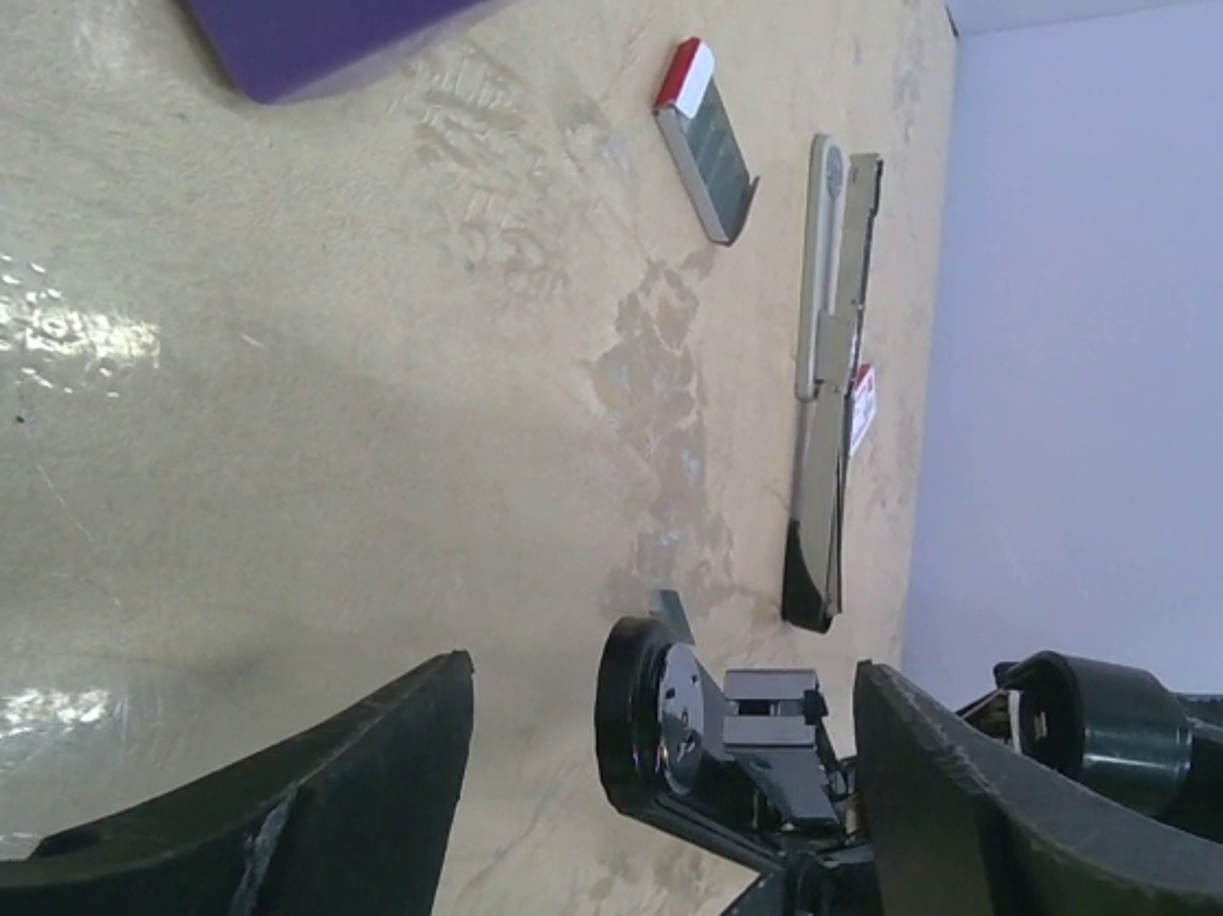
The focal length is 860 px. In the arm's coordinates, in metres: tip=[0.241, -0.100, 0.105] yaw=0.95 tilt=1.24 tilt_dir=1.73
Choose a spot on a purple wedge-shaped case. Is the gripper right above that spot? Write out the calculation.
Purple wedge-shaped case: at (283, 49)
Spot straight below the gripper: (604, 665)
Gap right in the image ≈ -0.012 m
Gap up in the image ≈ 0.112 m
Image right, in the arm's axes = (cos(yaw), sin(yaw)) = (cos(0.95), sin(0.95)) = (0.582, 0.813)
Image up, in the arm's axes = (-sin(yaw), cos(yaw)) = (-0.813, 0.582)
Move = gap right × image right + gap up × image up = -0.012 × (0.582, 0.813) + 0.112 × (-0.813, 0.582) = (-0.098, 0.055) m
Goal = tip + move = (0.241, -0.100) + (-0.098, 0.055) = (0.143, -0.045) m
Length of the move = √((-0.098)² + 0.055²) = 0.112 m
Lined up (within 0.02 m)? 0.112 ≥ 0.02, so no
